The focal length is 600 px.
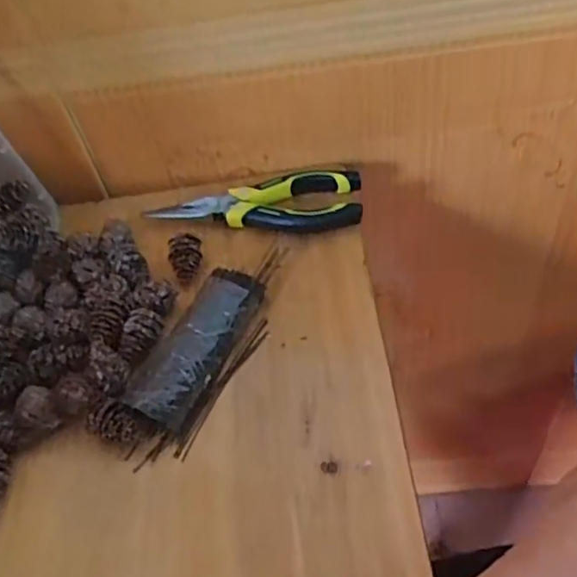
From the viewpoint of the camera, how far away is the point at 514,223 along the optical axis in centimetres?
53.2

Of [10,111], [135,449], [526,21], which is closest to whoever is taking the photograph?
[135,449]

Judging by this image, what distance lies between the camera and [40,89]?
0.419 metres

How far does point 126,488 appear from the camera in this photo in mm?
320

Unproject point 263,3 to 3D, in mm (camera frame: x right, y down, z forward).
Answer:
(-16, -182, 378)

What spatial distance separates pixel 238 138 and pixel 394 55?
13.0cm

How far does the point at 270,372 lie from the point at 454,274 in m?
0.303

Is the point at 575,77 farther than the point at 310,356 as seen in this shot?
Yes

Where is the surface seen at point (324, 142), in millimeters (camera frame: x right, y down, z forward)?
(28, -113, 461)

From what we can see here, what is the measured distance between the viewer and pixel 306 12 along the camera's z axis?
0.384m

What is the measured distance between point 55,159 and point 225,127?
0.452 ft

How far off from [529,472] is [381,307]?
1.604 ft

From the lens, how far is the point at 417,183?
48.9 cm

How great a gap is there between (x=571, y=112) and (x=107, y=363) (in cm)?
37.3

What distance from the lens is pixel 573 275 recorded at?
590mm

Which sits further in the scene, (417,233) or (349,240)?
(417,233)

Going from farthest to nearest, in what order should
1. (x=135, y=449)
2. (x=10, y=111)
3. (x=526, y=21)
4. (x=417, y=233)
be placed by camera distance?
(x=417, y=233)
(x=10, y=111)
(x=526, y=21)
(x=135, y=449)

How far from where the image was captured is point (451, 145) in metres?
0.465

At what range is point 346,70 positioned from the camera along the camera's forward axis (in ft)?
1.361

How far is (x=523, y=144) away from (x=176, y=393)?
1.074 feet

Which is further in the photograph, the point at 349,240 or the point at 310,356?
the point at 349,240

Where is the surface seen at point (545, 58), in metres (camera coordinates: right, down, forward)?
(0.177, -0.158, 0.407)

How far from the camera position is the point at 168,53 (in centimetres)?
39.9
